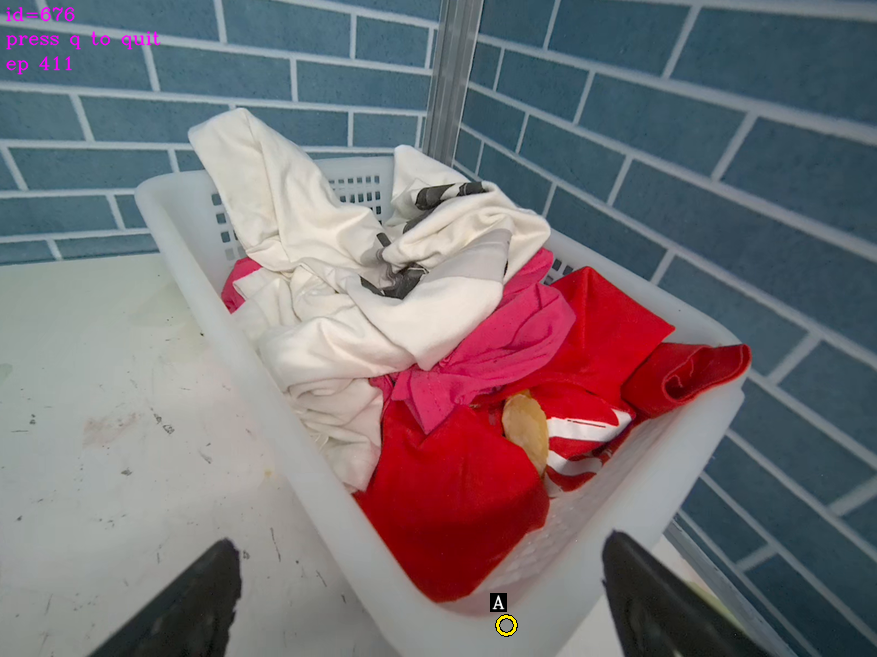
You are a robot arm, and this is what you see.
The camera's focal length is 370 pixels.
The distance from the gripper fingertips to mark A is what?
about 36 mm
